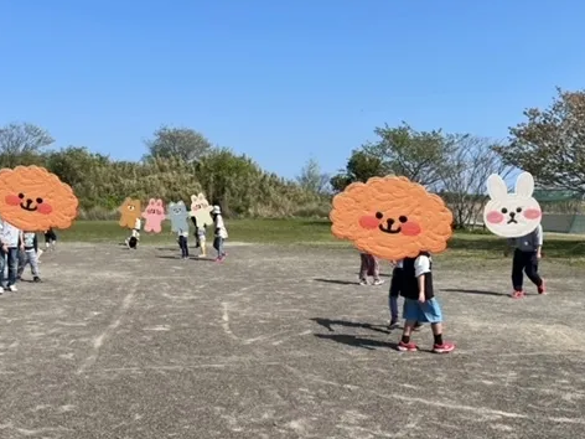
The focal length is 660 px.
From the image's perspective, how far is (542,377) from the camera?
671 cm

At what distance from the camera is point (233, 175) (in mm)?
53482

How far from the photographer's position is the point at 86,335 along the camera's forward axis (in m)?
8.55

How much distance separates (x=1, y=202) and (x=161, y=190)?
41818 mm

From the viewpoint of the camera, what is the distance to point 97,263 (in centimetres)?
1853

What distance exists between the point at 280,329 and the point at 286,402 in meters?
3.30

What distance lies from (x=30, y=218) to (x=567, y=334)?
7.99 meters

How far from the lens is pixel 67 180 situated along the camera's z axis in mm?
52526

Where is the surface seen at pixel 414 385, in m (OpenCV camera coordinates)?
(1.17, 1.59, 6.39)

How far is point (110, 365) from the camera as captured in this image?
7.01 m

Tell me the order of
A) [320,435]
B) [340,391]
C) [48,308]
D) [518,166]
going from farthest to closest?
1. [518,166]
2. [48,308]
3. [340,391]
4. [320,435]

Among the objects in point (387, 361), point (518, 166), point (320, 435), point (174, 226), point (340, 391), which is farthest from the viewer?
point (518, 166)

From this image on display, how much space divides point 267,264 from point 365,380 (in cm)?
1201

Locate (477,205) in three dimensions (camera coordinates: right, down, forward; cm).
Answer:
(1144, -86, 4159)

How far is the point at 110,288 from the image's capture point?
523 inches

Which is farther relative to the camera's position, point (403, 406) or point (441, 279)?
point (441, 279)

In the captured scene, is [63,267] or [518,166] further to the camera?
[518,166]

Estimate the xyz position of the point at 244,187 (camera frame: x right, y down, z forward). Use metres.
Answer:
(-3.79, -2.50, 52.72)

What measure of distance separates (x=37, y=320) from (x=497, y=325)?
261 inches

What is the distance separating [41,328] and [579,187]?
21.1 m

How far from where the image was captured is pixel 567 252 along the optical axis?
23.8 meters

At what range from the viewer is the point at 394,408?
5.67 meters

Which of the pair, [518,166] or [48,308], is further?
[518,166]
